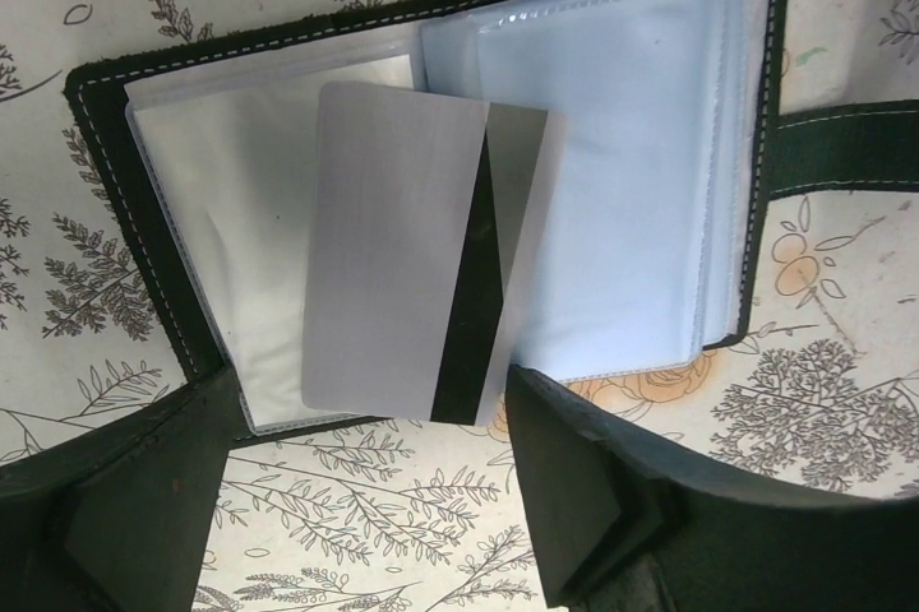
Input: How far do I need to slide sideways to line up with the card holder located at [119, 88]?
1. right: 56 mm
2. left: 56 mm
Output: 2. left: 56 mm
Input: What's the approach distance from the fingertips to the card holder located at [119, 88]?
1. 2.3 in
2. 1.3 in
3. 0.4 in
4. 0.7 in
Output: 2. 1.3 in
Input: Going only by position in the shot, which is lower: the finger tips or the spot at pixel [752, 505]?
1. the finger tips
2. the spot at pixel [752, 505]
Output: 2. the spot at pixel [752, 505]
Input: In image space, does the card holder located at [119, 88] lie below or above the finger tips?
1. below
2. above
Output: 2. above
